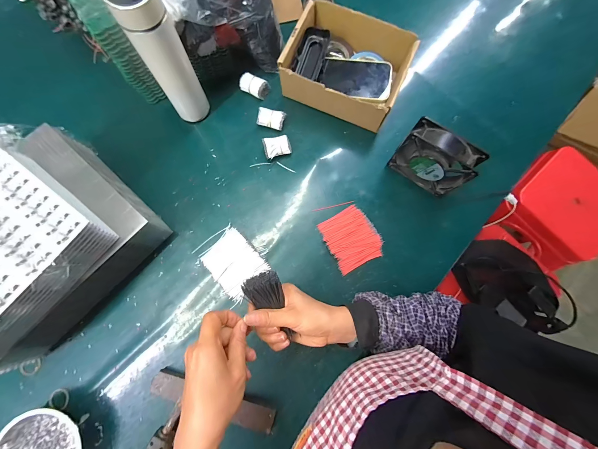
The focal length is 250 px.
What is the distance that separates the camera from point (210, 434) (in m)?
0.244

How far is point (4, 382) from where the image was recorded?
1.346 feet

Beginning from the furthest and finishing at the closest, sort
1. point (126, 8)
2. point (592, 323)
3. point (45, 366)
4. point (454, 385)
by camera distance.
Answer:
point (592, 323), point (45, 366), point (126, 8), point (454, 385)

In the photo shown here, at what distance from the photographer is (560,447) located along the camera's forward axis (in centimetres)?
15.7

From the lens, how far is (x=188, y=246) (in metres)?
0.471

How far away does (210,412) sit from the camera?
247 mm

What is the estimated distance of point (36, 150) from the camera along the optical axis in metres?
0.395

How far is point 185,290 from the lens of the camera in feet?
1.492

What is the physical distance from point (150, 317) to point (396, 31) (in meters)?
0.692

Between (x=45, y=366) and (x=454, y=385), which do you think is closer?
(x=454, y=385)

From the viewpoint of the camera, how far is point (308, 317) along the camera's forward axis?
0.326 meters

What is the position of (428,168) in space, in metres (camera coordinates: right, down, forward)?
(0.225, -0.097, 0.438)

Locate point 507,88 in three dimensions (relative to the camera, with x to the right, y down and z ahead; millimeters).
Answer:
(462, -302, 558)

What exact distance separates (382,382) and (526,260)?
0.665 metres

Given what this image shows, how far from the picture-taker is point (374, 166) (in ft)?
1.659

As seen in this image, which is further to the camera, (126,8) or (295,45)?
(295,45)

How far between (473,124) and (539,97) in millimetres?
162

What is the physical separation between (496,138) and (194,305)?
71.1 cm

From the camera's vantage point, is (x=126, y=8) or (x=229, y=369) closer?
(x=229, y=369)

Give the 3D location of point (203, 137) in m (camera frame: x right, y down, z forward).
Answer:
(-0.197, -0.180, 0.520)

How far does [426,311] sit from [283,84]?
0.477 metres

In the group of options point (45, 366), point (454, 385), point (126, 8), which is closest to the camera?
point (454, 385)

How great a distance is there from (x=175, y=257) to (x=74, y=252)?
0.159 meters
